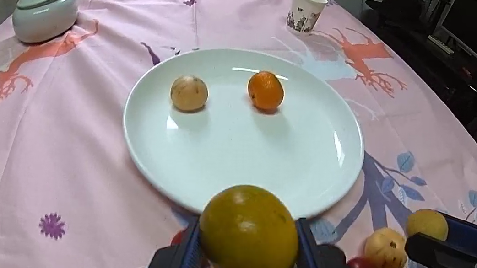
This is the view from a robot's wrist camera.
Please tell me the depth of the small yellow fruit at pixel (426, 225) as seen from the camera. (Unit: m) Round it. 0.14
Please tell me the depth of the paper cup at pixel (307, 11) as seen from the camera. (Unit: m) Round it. 0.48
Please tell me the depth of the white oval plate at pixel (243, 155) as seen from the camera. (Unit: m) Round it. 0.29
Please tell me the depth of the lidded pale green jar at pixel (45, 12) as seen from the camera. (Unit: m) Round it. 0.35
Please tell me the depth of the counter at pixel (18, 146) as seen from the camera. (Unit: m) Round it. 0.24
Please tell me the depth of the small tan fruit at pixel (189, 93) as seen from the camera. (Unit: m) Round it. 0.29
